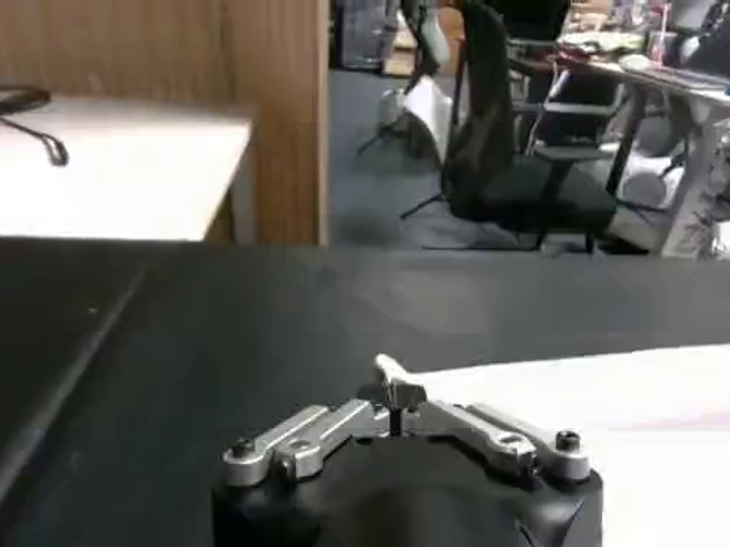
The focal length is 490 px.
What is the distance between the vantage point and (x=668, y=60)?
5.939 feet

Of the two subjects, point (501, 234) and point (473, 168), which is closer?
point (473, 168)

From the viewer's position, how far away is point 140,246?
46.7 cm

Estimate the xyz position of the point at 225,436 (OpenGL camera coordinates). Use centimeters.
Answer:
(-8.2, -9.5, -28.7)

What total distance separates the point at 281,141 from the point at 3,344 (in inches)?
28.17

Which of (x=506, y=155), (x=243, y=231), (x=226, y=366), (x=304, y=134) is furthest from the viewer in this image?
(x=506, y=155)

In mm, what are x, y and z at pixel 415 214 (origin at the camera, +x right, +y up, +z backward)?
(270, 314, -2627)

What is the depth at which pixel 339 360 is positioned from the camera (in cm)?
34.8

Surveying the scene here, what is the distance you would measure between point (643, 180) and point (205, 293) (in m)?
2.744

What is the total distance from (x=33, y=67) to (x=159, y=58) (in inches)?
10.32

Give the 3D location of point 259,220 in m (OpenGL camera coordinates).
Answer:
(-0.239, 0.119, -1.112)

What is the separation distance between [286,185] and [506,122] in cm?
76.6

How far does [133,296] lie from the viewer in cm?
39.7

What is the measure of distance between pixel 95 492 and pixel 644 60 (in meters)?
2.170

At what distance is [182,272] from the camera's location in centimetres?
43.1

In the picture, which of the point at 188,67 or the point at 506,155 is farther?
the point at 506,155

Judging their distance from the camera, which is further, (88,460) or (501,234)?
(501,234)

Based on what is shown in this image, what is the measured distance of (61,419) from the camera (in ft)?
0.945

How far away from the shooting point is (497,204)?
151.8 cm

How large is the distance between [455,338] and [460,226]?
2.212 meters

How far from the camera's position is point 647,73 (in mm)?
1655

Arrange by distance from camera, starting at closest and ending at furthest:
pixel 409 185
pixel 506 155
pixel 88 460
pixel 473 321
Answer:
pixel 88 460, pixel 473 321, pixel 506 155, pixel 409 185

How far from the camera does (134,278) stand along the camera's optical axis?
1.376 ft
